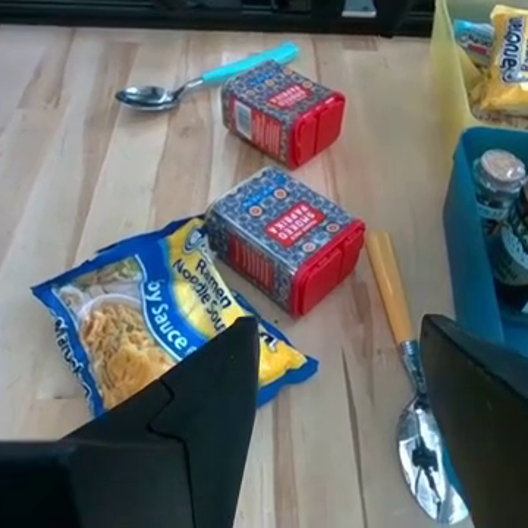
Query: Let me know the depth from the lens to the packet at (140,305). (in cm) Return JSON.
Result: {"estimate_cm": 27.0}
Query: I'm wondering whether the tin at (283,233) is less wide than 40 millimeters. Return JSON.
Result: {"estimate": false}
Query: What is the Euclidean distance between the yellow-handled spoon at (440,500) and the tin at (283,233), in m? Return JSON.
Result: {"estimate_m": 0.169}
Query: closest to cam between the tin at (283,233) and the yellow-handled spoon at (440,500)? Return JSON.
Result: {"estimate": "yellow-handled spoon"}
